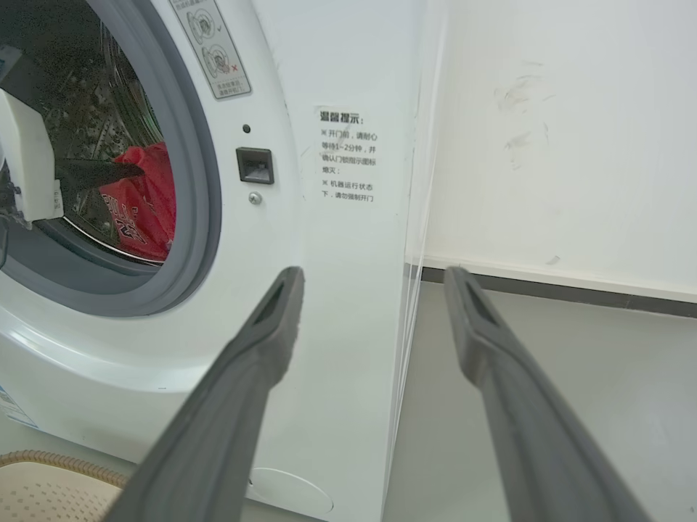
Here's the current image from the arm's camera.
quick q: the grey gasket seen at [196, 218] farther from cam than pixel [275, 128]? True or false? true
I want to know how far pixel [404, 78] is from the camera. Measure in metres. 0.161 metres.
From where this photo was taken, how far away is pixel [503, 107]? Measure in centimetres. About 69.3 centimetres from the camera.
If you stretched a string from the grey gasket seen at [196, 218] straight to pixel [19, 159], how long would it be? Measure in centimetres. Roughly 13.1 centimetres in a straight line.
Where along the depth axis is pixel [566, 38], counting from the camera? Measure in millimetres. The camera is 602 millimetres from pixel [566, 38].
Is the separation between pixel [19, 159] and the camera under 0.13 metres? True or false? false
